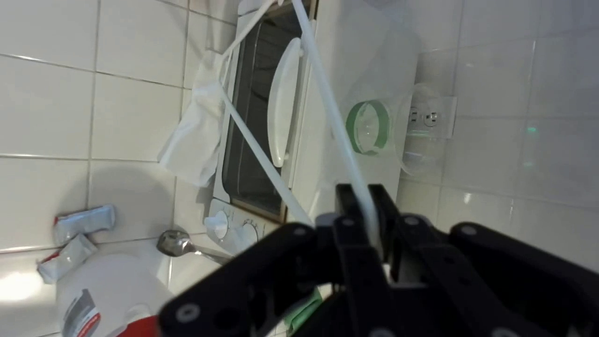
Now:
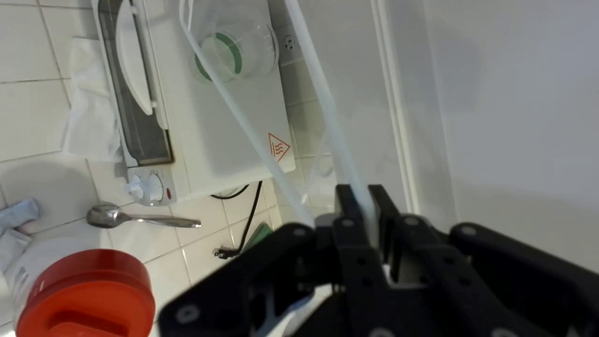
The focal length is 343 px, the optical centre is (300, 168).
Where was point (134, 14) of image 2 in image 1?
[300, 56]
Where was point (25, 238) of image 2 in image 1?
[91, 247]
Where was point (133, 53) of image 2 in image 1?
[287, 99]
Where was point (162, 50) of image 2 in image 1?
[313, 102]
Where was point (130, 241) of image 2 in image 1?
[187, 273]
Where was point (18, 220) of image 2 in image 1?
[92, 227]
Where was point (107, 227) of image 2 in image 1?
[171, 255]
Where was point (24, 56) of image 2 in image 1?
[156, 57]
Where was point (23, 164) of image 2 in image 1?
[116, 167]
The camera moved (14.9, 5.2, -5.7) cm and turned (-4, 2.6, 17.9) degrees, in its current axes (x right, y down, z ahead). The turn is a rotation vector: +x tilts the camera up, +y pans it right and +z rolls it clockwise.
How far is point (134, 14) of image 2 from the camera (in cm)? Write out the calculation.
In image 1: (300, 56)
Lens distortion: small
Corrected for the turn = (300, 56) rotated by (4, -2.6, -17.9) degrees = (245, 37)
Shift in x = 245 - 134 = 111 px
Pixels from centre = 245 - 300 = -55 px
Depth = (focal length * move right - pixels from centre * move ahead) / shift = (343 * 14.9 - (-55) * (-5.7)) / 111 = (5110.7 - 313.5) / 111 = 4797.2 / 111 = 43.2 cm
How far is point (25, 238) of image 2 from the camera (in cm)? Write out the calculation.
In image 1: (91, 247)
Lens distortion: small
Corrected for the turn = (91, 247) rotated by (4, -2.6, -17.9) degrees = (105, 287)
Shift in x = 105 - 25 = 80 px
Pixels from centre = 105 - 300 = -195 px
Depth = (focal length * move right - pixels from centre * move ahead) / shift = (343 * 14.9 - (-195) * (-5.7)) / 80 = (5110.7 - 1111.5) / 80 = 3999.2 / 80 = 50.0 cm
